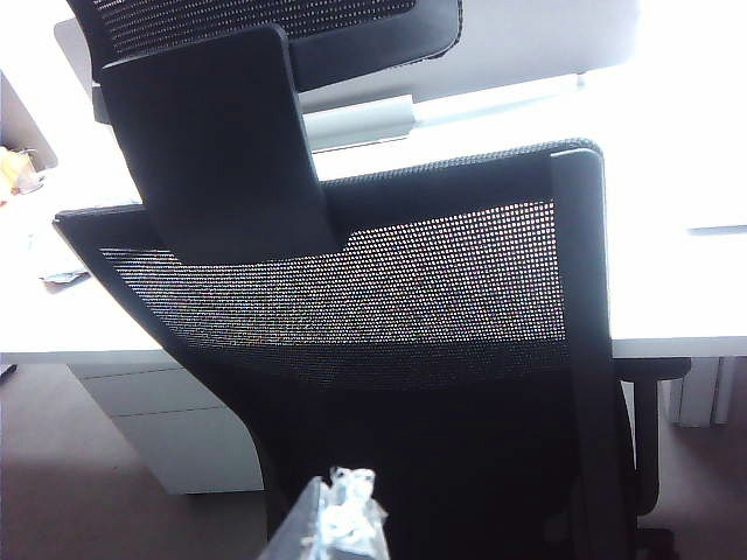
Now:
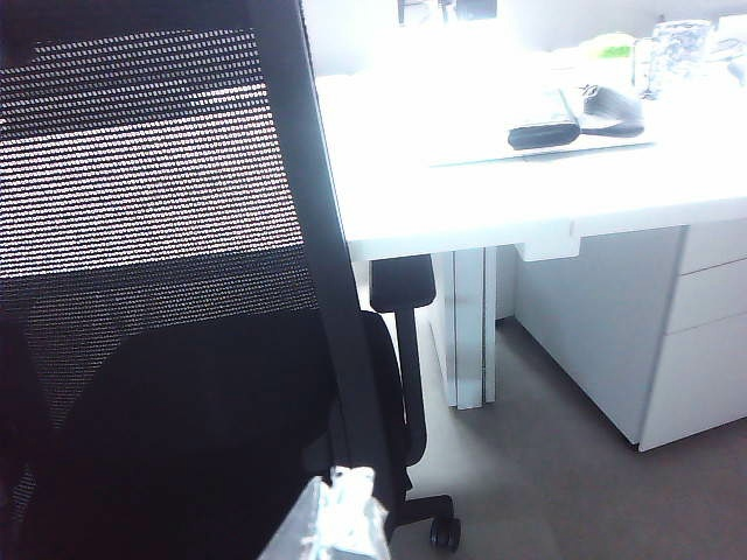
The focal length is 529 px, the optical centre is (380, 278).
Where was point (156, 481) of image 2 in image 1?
[401, 509]
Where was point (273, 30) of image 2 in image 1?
[572, 190]
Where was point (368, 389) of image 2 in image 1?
[617, 480]
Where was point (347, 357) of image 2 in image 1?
[599, 452]
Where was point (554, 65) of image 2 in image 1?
out of view
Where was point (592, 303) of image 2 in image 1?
out of view
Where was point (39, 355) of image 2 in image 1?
[317, 407]
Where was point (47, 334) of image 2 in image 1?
[326, 394]
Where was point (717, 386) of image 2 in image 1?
out of view
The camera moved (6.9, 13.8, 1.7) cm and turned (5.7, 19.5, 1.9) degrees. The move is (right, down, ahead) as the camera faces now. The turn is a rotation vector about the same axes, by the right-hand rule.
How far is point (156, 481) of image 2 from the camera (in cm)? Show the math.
Same point in image 1: (401, 509)
Lens distortion: small
With the camera's turn undone = (401, 509) rotated by (-5.7, -19.5, -1.9) degrees = (222, 590)
Disparity in y = 590 − 481 = 109 px
Pixels from centre = 590 − 278 = 312 px
Depth = (focal length × move down − pixels from centre × move ahead) / disparity = (529 × 13.8 − 312 × 1.7) / 109 = (7300.2 − 530.4) / 109 = 6769.8 / 109 = 62.1 cm
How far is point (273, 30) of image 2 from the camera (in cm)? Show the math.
Same point in image 1: (572, 190)
Lens distortion: small
With the camera's turn undone = (572, 190) rotated by (-5.7, -19.5, -1.9) degrees = (381, 244)
Disparity in y = 244 − 30 = 214 px
Pixels from centre = 244 − 278 = -34 px
Depth = (focal length × move down − pixels from centre × move ahead) / disparity = (529 × 13.8 − (-34) × 1.7) / 214 = (7300.2 − (-57.8)) / 214 = 7358 / 214 = 34.4 cm
